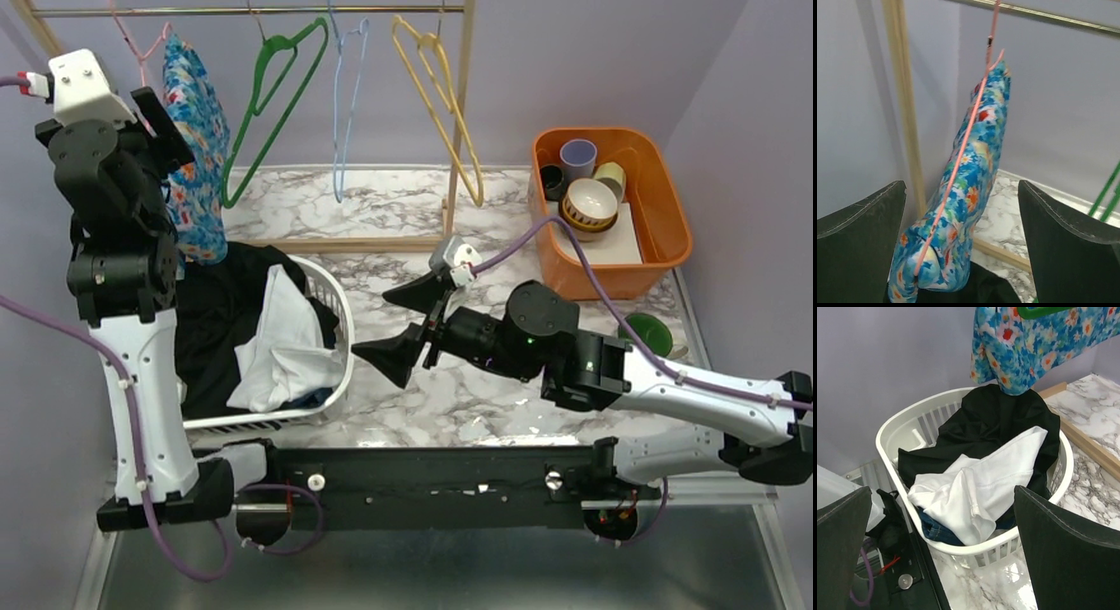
Seen from the camera, the skirt at (999, 420) lies at a depth of 54.5 centimetres.
Depth-wise, of the white basket at (883, 443) and the spot at (1056, 318), the nearer is the spot at (1056, 318).
Relative to the camera, the spot at (1093, 480) is deeper than the spot at (897, 531) by 12.6 centimetres.
A straight line from the white basket at (883, 443) to the skirt at (999, 420) would be 26.6 centimetres long.
As for the spot at (1044, 581) and the spot at (1088, 489), the farther away is the spot at (1088, 489).
As the crow flies, the spot at (1093, 480) to the spot at (1077, 578) is 57.1 centimetres.
Comparing the spot at (870, 547) and the spot at (1077, 578), the more distant object is the spot at (870, 547).
